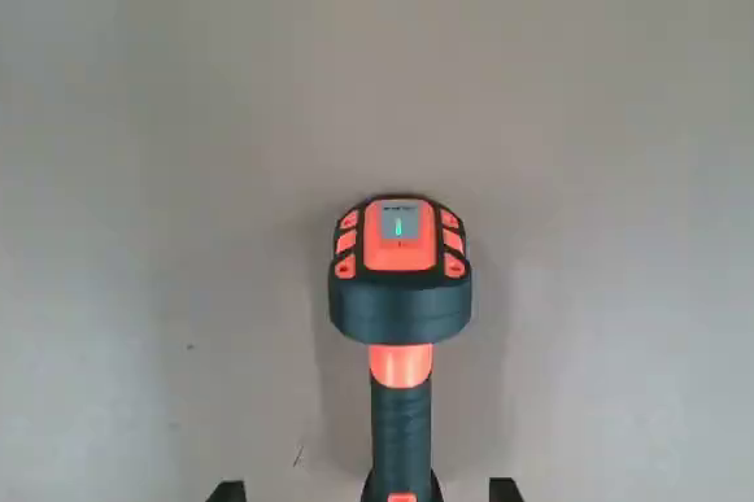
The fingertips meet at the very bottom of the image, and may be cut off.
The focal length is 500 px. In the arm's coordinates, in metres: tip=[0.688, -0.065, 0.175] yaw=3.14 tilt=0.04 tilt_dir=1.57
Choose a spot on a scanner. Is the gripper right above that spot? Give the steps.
Scanner: pixel (399, 375)
Spot straight below the gripper: (381, 397)
Error right in the picture ≈ 0.008 m
Error up in the picture ≈ 0.011 m
Picture right, in the arm's axes = (cos(yaw), sin(yaw)) = (cos(3.14), sin(3.14)) = (-1.000, 0.002)
Picture up, in the arm's axes = (-sin(yaw), cos(yaw)) = (-0.002, -1.000)
Move = error right × picture right + error up × picture up = 0.008 × (-1.000, 0.002) + 0.011 × (-0.002, -1.000) = (-0.008, -0.011) m
Goal = tip + move = (0.688, -0.065) + (-0.008, -0.011) = (0.680, -0.076) m
Distance to move = √((-0.008)² + (-0.011)²) = 0.014 m
Lined up (within 0.02 m)? 0.014 < 0.02, so yes
